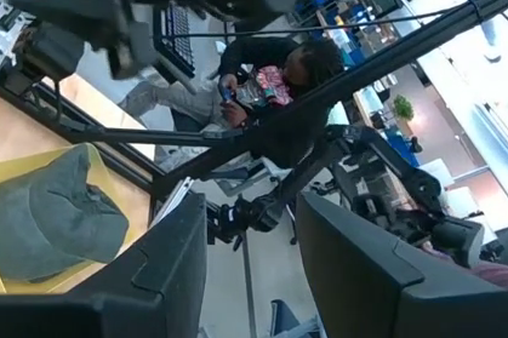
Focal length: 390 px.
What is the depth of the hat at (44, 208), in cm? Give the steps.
Actual size ≈ 14.7 cm
Edges: (27, 173), (72, 266)
Size in pixels = sqrt((72 - 27)^2 + (266 - 173)^2) = 103 px
Distance = focal length * actual size / size in pixels = 390 * 14.7 / 103 = 55.7 cm
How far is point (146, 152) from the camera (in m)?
0.897
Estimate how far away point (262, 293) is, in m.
2.730
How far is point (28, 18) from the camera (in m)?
0.751
